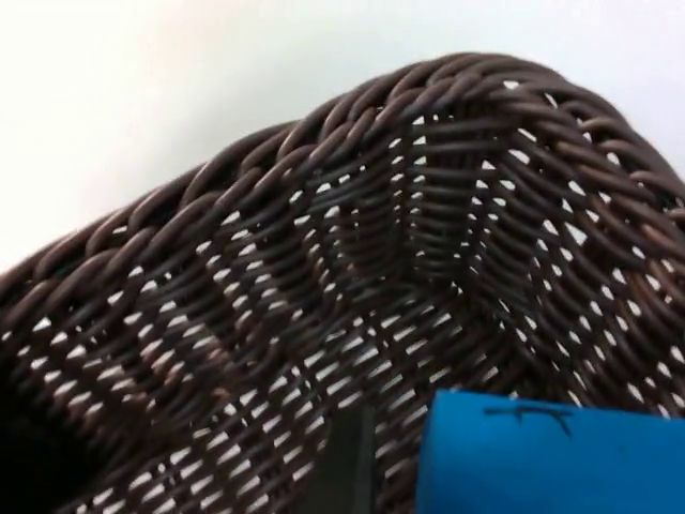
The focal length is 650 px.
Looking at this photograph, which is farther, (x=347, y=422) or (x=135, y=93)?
(x=135, y=93)

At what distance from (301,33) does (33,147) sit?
0.18 m

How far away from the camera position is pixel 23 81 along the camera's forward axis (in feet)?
1.39

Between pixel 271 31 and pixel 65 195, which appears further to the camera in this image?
pixel 271 31

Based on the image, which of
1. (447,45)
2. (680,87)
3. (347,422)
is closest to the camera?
(347,422)

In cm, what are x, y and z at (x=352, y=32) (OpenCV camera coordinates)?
(0.7, -15.3, 41.3)

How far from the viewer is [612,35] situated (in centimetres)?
39.2

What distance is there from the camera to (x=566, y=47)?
1.291 feet

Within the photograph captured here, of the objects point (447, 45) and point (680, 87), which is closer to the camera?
point (680, 87)

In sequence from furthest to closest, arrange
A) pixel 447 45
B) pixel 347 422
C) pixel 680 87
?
1. pixel 447 45
2. pixel 680 87
3. pixel 347 422

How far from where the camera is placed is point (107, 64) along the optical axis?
421mm

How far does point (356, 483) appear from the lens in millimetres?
89

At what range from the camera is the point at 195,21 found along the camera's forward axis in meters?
0.43

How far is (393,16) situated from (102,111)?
0.19 m

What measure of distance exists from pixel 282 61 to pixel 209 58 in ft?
0.15

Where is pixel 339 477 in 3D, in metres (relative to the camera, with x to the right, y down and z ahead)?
(0.000, 0.028, 0.091)

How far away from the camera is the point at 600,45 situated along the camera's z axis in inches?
15.38

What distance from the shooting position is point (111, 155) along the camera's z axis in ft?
1.30

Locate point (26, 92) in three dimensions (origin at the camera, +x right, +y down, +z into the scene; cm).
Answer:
(-20.0, -11.7, 41.9)

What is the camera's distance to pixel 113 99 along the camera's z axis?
411 millimetres

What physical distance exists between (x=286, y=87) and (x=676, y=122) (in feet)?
0.74

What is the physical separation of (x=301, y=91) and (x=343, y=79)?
0.087ft

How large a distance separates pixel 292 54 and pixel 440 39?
0.302 feet
